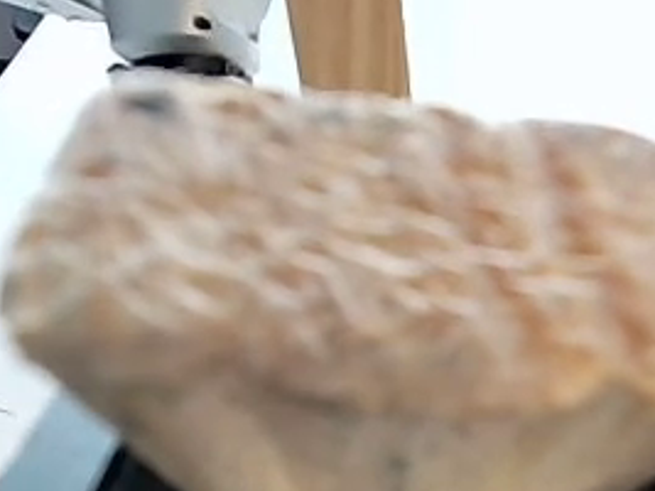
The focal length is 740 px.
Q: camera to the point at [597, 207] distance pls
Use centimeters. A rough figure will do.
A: 6
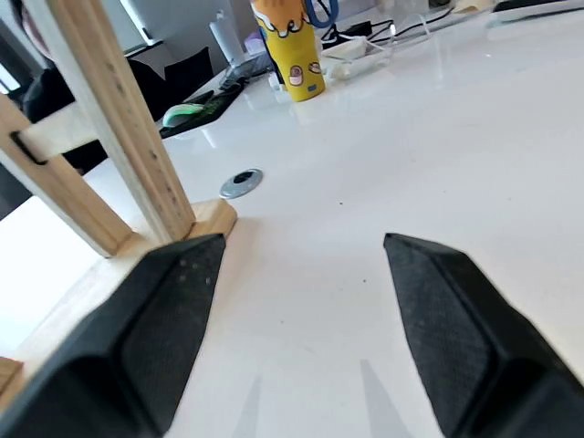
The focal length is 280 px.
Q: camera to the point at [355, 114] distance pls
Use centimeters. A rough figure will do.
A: 37
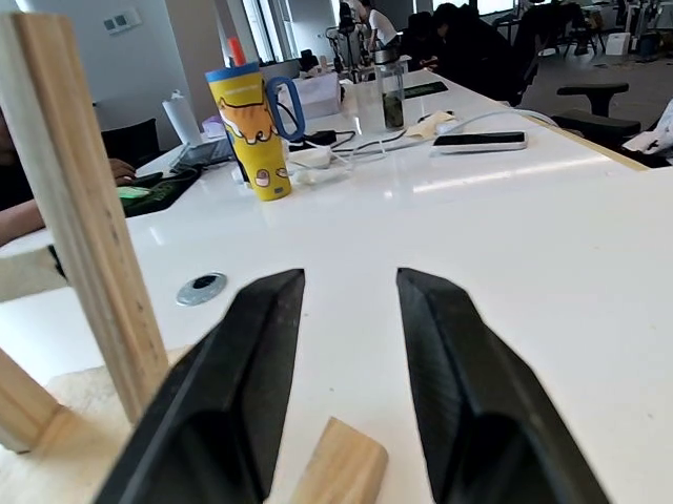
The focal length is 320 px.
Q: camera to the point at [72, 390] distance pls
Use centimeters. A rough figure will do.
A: 24
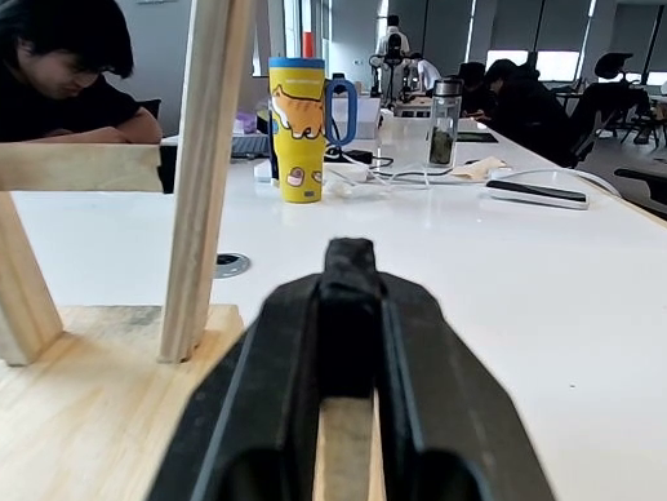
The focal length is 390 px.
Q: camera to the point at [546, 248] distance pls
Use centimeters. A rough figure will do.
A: 41
